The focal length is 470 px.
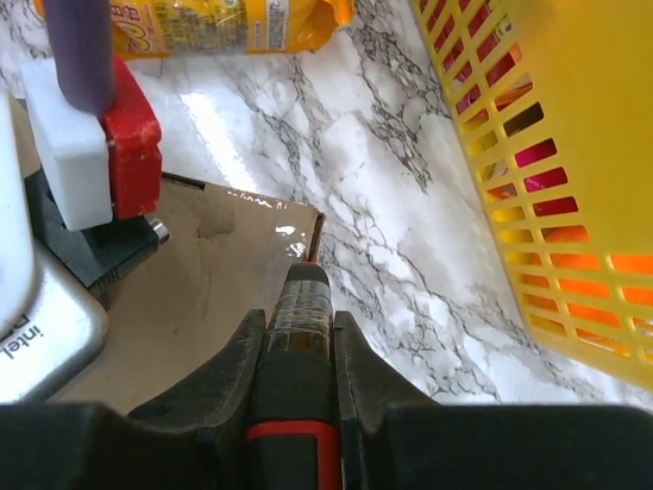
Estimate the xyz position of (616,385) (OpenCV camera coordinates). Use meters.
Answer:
(0.212, 0.103, 0.336)

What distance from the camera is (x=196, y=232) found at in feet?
0.79

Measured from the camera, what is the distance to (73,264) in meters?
0.07

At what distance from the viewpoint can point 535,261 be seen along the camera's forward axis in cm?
28.2

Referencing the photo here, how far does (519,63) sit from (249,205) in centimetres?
15.1

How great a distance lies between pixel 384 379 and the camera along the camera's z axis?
94mm

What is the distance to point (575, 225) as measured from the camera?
234mm

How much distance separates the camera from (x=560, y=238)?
0.813ft

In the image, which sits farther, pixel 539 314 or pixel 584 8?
pixel 539 314

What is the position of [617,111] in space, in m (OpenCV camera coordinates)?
(0.111, -0.051, 0.179)

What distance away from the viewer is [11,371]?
0.07 meters

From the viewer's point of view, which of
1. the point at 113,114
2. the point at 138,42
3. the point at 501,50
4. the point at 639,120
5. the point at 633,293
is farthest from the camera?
the point at 138,42

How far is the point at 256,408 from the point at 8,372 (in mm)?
47

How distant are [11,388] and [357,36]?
31.8 centimetres

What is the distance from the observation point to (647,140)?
170 mm

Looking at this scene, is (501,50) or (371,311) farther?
(371,311)

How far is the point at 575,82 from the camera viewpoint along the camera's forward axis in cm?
19.6

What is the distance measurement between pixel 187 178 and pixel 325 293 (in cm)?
12.7

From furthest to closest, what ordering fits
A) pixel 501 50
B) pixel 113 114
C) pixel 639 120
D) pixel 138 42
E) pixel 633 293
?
pixel 138 42
pixel 501 50
pixel 633 293
pixel 639 120
pixel 113 114

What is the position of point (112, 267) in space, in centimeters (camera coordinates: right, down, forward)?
(-3.7, 0.4, 8.0)

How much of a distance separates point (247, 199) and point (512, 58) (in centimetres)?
15.1

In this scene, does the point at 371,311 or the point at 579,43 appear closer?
the point at 579,43

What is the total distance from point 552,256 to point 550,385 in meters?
0.12
